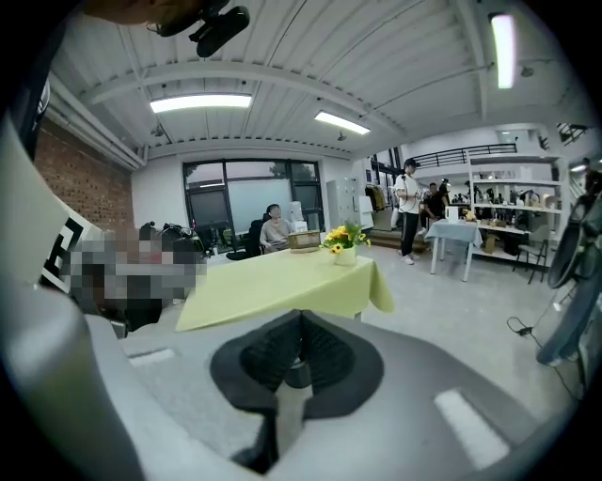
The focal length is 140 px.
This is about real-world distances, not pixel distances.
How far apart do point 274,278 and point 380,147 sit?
178.91 inches

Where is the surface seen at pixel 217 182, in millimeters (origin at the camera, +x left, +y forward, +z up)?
(1977, 2906, 1345)

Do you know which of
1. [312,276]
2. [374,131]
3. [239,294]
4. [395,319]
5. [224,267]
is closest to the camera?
[239,294]

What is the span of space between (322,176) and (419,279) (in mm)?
3571

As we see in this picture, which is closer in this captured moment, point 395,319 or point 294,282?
point 294,282

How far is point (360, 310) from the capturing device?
0.584 m

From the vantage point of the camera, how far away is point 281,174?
3.642m

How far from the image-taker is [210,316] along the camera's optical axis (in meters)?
0.347

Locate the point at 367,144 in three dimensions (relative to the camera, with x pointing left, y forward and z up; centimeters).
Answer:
(-194.8, 355.7, 287.6)

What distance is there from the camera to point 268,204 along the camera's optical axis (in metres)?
3.541

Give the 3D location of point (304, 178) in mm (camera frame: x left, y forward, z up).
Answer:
(-61, 3974, 1827)

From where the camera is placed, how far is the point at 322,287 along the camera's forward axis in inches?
18.88

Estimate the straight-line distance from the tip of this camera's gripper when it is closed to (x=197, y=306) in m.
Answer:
0.486

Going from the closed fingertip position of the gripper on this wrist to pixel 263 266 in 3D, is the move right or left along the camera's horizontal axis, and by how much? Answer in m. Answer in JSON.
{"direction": "left", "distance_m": 0.203}

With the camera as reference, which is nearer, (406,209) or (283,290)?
(283,290)

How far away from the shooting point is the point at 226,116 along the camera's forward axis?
5.819 feet

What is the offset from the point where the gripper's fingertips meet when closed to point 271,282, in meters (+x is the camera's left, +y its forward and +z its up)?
(0.117, 0.443, -0.117)

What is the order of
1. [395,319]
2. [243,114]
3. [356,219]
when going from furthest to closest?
[356,219] > [243,114] > [395,319]

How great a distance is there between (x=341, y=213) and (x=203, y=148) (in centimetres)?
363.4

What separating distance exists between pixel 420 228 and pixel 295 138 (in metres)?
3.938

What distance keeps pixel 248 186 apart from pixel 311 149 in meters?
1.961

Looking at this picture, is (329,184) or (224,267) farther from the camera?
(329,184)

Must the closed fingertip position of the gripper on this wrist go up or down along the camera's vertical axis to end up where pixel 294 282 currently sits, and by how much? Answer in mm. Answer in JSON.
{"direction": "down", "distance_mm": 109}

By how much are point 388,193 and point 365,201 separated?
2.105 meters

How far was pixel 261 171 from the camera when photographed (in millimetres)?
3383

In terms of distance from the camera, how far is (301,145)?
3.327 metres

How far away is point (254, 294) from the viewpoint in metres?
0.464
